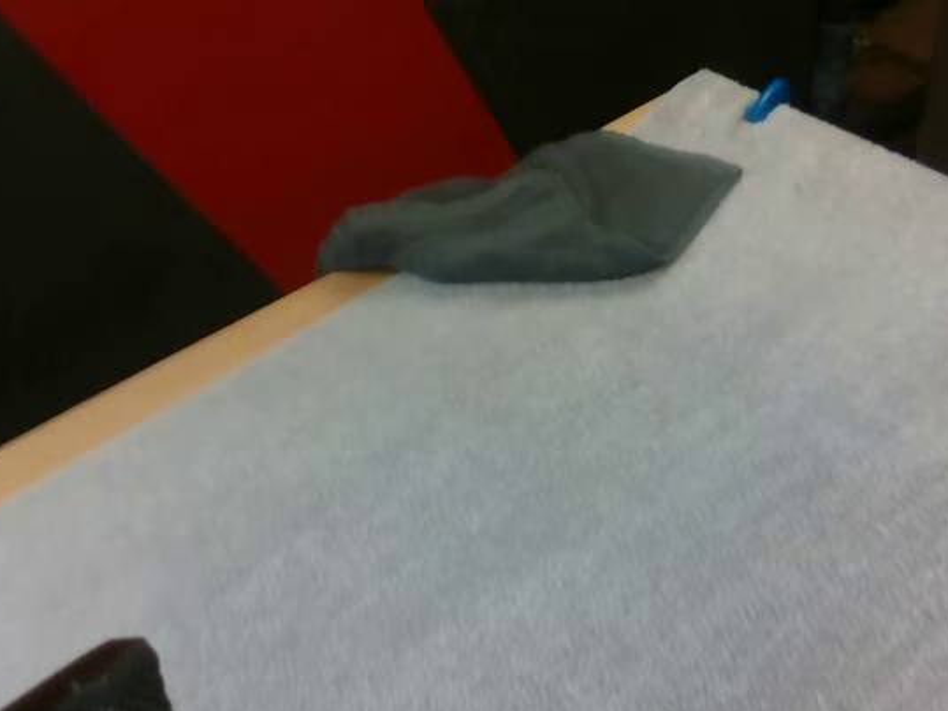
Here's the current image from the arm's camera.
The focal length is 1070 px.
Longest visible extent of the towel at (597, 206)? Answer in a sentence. The physical length of the towel at (597, 206) comes to roughly 24.3 cm.
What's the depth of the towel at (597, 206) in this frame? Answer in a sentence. The depth of the towel at (597, 206) is 71.7 cm.
